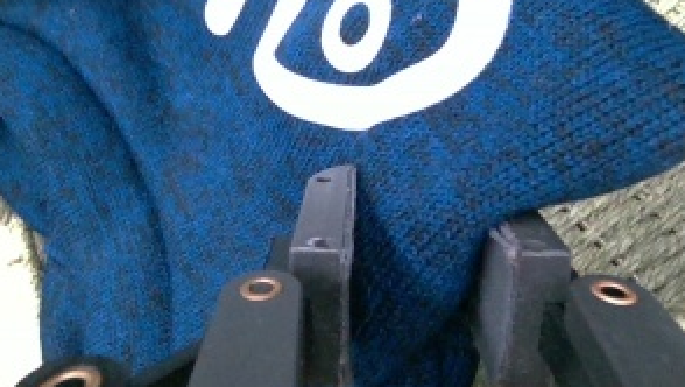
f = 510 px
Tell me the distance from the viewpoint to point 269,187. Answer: 11.9 cm
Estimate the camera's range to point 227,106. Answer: 13.8 cm
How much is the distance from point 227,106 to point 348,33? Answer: 4.5 cm
